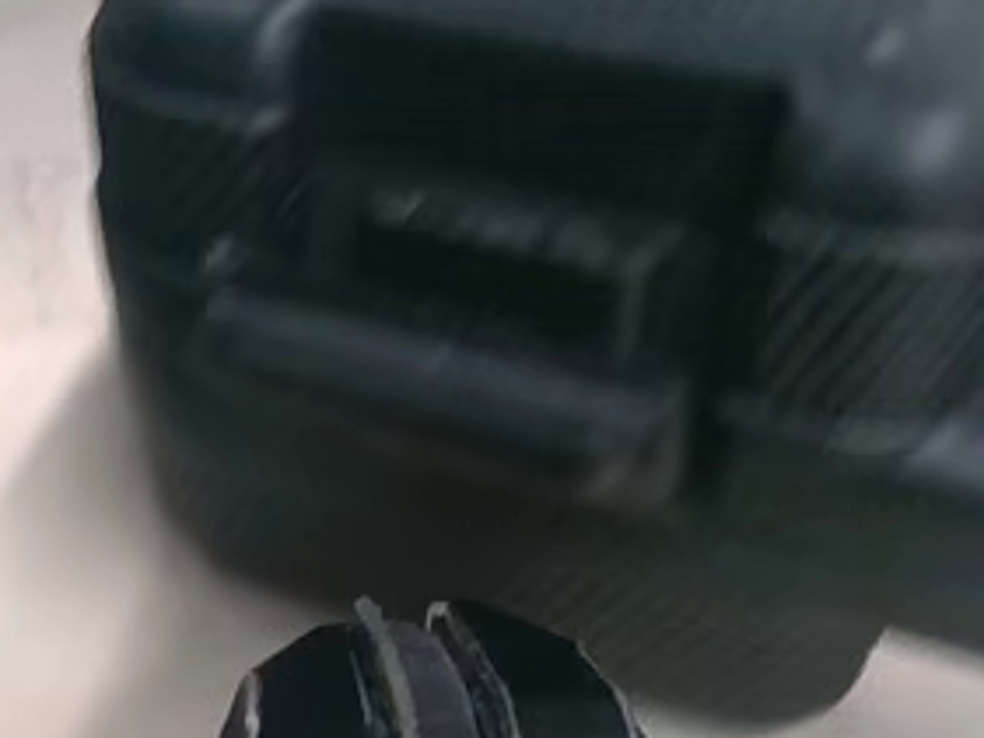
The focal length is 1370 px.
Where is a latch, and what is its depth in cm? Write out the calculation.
Position in the image: (477, 320)
Opposite edges: (425, 453), (539, 42)
Size in the image = √((539 − 425)² + (453 − 42)²) = 427 px
Physical size ≈ 3.0 cm
Distance from the camera = focal length × physical size / size in the image = 1370 × 3.0 / 427 = 9.6 cm
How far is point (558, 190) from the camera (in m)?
0.091
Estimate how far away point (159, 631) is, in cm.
12.9
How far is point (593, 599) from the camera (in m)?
0.107
